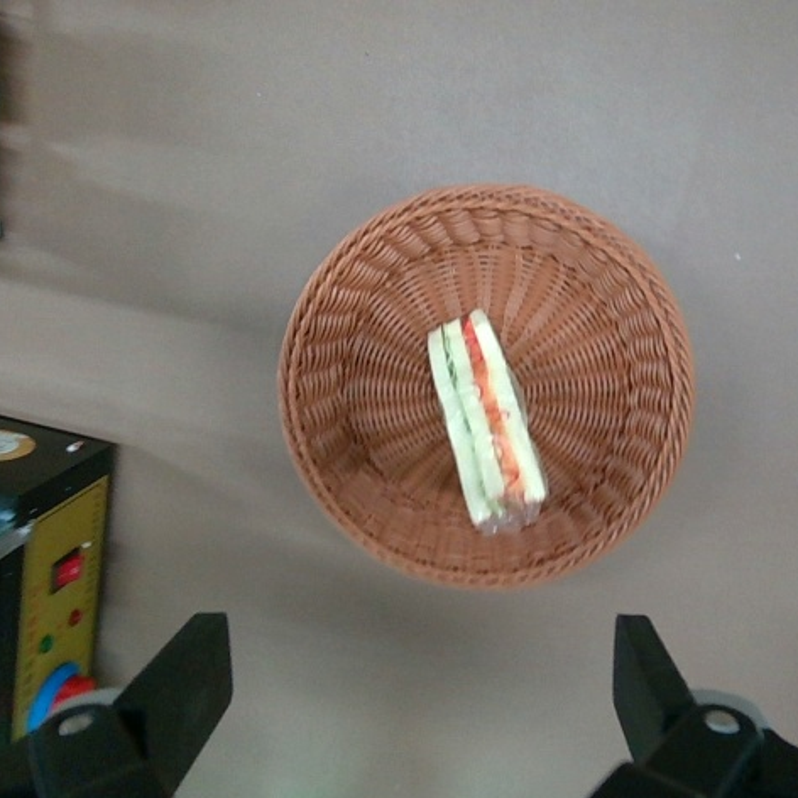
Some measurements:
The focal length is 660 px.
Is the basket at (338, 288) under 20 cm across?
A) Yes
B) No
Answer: B) No
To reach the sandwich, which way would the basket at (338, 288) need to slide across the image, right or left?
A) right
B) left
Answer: A) right
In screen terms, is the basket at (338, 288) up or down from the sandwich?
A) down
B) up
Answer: B) up
